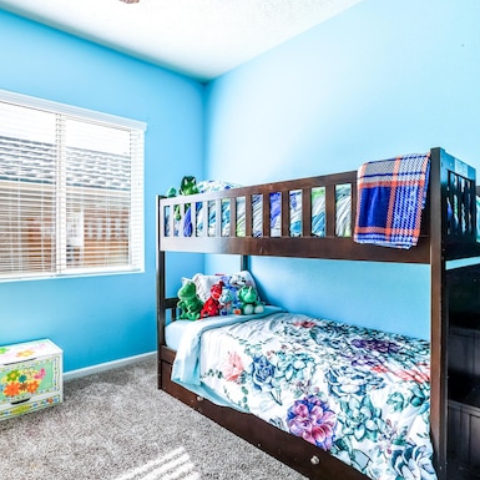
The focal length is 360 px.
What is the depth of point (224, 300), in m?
2.855
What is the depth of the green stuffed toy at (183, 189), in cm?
265.0
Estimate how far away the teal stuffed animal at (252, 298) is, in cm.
284.6
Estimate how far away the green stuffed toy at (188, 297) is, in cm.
279.7
